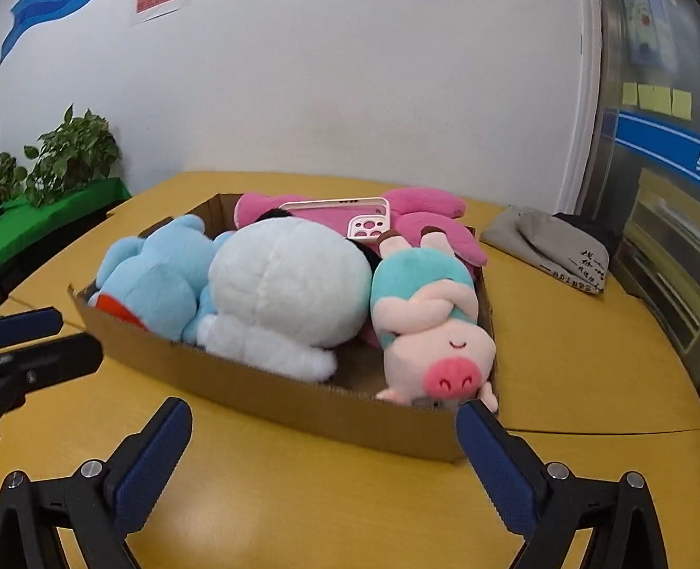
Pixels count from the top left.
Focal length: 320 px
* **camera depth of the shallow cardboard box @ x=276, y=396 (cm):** 25
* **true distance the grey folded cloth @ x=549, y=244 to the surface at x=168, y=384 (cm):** 72
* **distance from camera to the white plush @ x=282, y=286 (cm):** 27
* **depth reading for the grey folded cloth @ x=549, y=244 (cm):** 60
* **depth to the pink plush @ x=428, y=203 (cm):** 43
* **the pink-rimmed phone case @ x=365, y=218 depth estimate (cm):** 40
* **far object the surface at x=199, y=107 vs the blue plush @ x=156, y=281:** surface at x=199, y=107
